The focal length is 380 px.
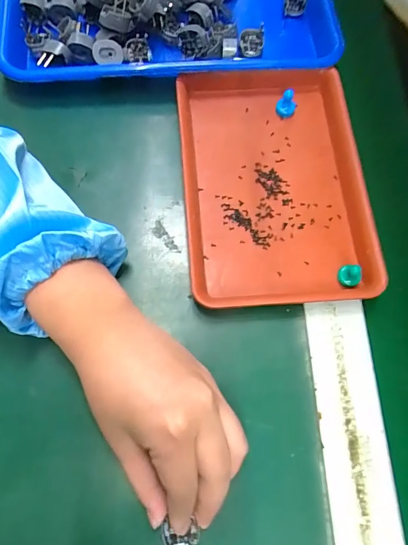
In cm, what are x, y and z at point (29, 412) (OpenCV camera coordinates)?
(-12.9, 10.3, 28.3)

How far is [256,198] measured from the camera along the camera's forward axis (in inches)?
13.70

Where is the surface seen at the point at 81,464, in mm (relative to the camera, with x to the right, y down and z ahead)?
(-88, 138, 276)

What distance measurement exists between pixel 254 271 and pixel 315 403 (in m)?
0.11

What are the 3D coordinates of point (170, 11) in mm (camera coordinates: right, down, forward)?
(-35, -266, 390)

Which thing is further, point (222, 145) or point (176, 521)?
point (222, 145)

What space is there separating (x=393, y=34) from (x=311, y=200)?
395 mm

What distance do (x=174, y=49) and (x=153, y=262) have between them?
0.740 ft

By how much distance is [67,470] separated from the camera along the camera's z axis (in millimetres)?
274

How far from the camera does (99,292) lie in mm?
268

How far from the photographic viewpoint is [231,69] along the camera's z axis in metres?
0.37

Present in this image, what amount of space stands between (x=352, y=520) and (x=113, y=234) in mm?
266

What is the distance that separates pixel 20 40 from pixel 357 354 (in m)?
0.42

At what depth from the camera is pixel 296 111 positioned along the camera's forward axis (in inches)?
15.08

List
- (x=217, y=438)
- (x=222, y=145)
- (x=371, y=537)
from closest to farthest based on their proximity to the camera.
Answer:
(x=217, y=438) < (x=371, y=537) < (x=222, y=145)

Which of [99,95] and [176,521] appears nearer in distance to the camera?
[176,521]

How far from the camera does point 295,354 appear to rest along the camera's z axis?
0.31 metres

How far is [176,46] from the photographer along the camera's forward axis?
0.38 meters

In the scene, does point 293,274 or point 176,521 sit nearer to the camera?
point 176,521

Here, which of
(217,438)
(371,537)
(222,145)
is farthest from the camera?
(222,145)

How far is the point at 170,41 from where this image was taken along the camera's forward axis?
0.39 meters

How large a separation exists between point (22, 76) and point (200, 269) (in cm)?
24.5

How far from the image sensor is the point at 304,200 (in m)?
0.35
